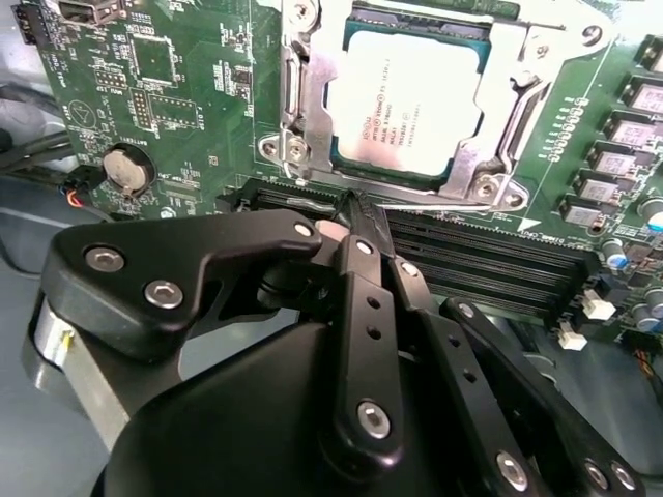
The distance from the camera to the cpu located at (409, 104) is 5.1 inches.
From the camera's viewpoint, the farther of point (609, 47) and the green motherboard located at (156, 84) is the green motherboard located at (156, 84).
In camera coordinates, point (413, 455) has a depth of 2.8 inches.
The range from the camera to point (521, 181) is 5.8 inches.
From the viewpoint of this photo, point (605, 363) is 7.0 inches away.
The range from the camera to point (605, 62) is 4.6 inches.
